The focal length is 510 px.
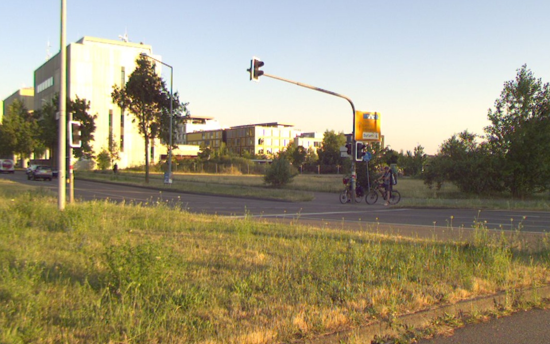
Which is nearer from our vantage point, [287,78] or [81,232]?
[81,232]

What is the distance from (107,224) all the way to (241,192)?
20.6 metres

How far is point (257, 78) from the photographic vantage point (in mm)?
21916

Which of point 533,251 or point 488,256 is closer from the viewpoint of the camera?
point 488,256

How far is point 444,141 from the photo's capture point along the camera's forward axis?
31.4m

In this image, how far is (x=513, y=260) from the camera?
729 cm

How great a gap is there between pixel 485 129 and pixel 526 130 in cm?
223

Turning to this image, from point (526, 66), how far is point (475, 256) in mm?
26665

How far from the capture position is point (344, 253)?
769 centimetres

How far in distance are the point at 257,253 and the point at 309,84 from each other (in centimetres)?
1720

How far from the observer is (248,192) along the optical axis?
31.5 metres

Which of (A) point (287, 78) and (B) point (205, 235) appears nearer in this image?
(B) point (205, 235)

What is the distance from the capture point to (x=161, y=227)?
10.8 metres

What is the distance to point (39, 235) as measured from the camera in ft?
30.8

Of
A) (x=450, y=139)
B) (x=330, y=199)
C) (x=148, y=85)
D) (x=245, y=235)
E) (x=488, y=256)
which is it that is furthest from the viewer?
(x=148, y=85)

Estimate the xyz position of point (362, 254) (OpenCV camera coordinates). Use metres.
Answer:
(1.33, 1.20, 7.74)

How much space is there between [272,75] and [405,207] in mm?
8175

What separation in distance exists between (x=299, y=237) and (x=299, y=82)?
15.3m

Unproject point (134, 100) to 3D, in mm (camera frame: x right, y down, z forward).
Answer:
(-11932, -5859, 43972)

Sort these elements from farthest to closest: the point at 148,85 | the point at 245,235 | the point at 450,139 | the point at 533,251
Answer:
the point at 148,85, the point at 450,139, the point at 245,235, the point at 533,251

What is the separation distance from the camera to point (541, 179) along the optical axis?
101ft

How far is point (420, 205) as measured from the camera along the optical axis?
77.0 feet

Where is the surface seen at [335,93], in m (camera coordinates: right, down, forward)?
(3.02, -3.77, 25.32)
